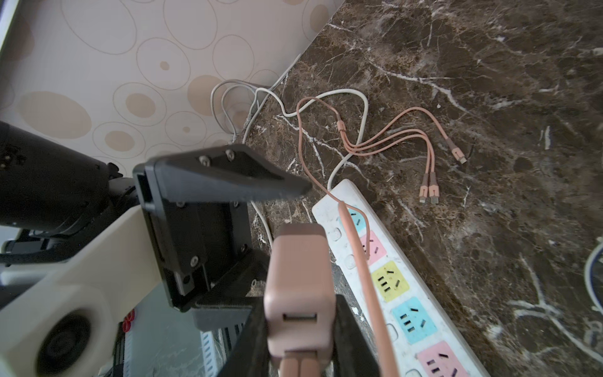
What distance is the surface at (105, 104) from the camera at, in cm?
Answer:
48.7
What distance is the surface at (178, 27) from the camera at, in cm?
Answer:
45.5
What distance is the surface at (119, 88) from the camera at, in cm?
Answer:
47.9
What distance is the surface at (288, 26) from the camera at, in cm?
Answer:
54.2
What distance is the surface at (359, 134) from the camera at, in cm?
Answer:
35.7
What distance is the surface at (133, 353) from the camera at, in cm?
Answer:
60.0
